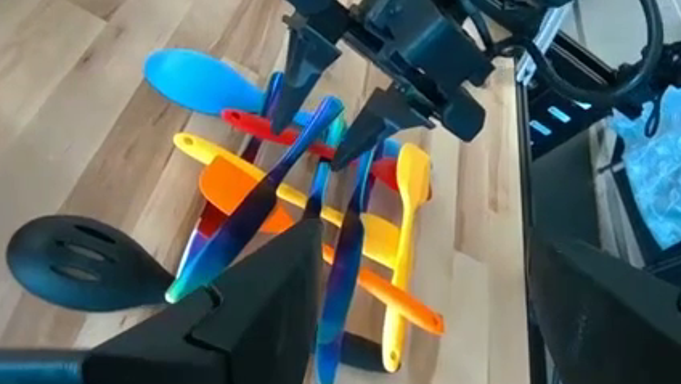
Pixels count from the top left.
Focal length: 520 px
Relative to the dark slotted spoon seen at (76, 259), how far back does the blue spoon seen at (188, 76) sit (centimetres)? Answer in a sentence.
Answer: The front-to-back separation from the dark slotted spoon seen at (76, 259) back to the blue spoon seen at (188, 76) is 10.8 cm.
what is distance of the orange spatula seen at (244, 187) to the camera
Give it in centimetres. Answer in a sentence.
Answer: In this image, the depth of the orange spatula seen at (244, 187) is roughly 37.1 cm.
Looking at this photo, what's the depth of the yellow spoon seen at (410, 183) (centimetres)? Answer in a sentence.
Answer: The estimated depth of the yellow spoon seen at (410, 183) from the camera is 43.0 cm.
